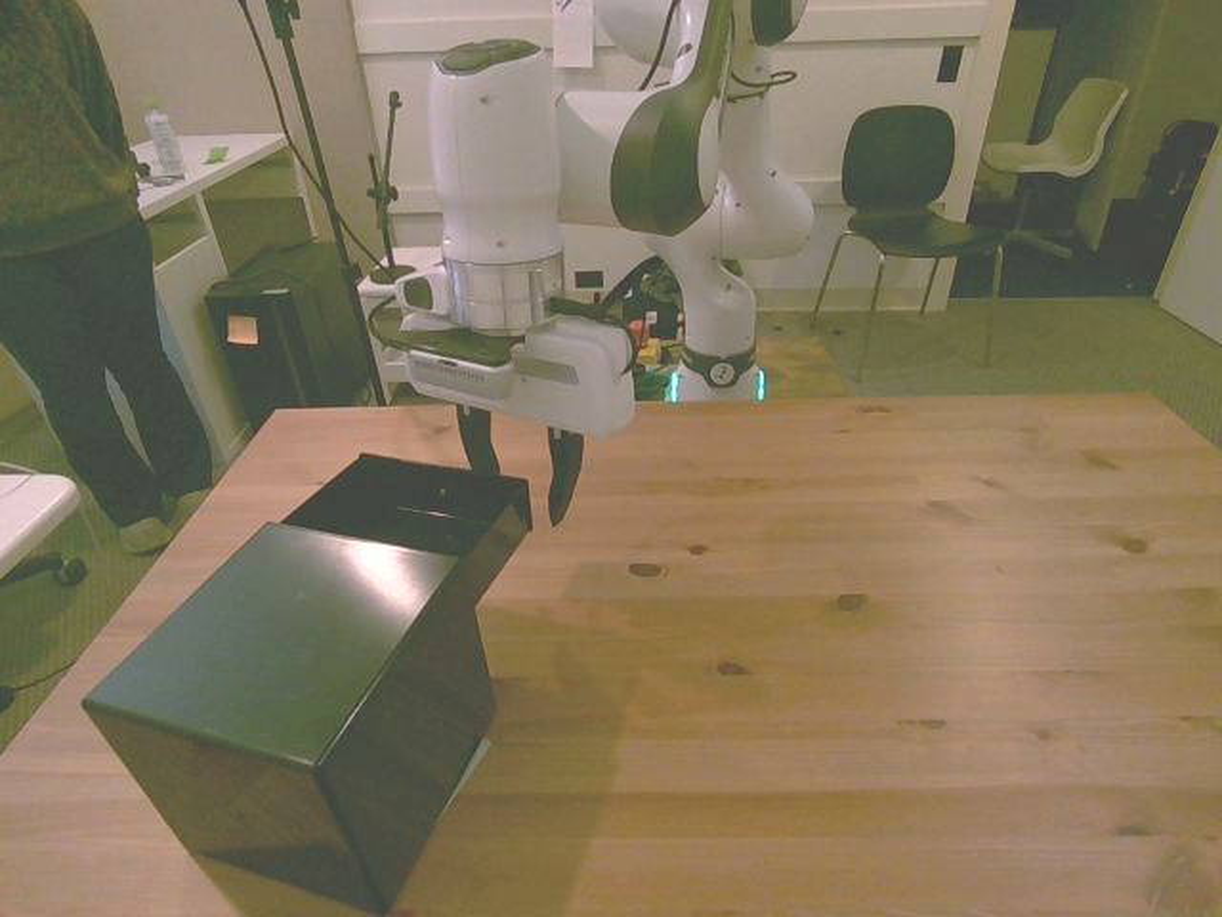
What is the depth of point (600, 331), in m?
0.516
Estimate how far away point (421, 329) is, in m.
0.582
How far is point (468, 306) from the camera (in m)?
0.515
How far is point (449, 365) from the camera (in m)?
0.586
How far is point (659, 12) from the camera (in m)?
0.617
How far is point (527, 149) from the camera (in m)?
0.470
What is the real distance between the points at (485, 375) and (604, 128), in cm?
19.4
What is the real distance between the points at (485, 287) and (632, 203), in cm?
11.9
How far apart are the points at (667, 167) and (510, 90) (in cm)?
11.3
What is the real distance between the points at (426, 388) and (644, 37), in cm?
35.8
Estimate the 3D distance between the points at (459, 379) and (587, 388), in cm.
12.0
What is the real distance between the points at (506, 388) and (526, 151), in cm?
17.0
